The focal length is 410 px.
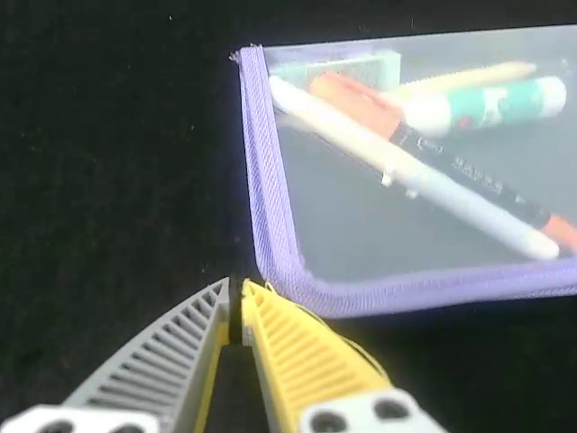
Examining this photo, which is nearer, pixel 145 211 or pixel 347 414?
pixel 347 414

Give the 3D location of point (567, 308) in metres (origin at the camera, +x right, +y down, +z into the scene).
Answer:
(0.122, 0.041, 0.173)

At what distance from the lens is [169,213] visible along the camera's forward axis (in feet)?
0.596

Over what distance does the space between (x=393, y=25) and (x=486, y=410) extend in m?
0.196

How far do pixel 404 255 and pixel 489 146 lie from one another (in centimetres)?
7.5

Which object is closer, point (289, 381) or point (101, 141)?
point (289, 381)

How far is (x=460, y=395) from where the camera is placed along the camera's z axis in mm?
159

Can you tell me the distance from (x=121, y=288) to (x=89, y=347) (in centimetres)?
2.5

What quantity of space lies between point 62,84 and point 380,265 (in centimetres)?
17.5

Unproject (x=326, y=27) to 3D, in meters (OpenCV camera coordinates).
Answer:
(0.027, -0.101, 0.228)

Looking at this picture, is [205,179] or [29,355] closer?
[29,355]

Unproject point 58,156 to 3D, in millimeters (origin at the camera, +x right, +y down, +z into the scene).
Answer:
(-101, -25, 188)

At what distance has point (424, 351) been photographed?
0.164 m

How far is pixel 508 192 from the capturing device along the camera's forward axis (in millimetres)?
190

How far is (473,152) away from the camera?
199 millimetres

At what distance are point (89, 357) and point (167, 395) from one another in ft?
0.309

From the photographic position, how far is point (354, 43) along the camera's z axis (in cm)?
22.5

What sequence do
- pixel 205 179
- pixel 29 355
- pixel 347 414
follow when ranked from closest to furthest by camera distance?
pixel 347 414 < pixel 29 355 < pixel 205 179

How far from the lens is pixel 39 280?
16.7 cm

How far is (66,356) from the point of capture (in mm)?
157

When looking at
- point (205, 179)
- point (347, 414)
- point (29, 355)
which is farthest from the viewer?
point (205, 179)

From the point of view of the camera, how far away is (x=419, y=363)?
162 mm

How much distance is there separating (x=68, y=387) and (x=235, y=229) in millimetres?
87
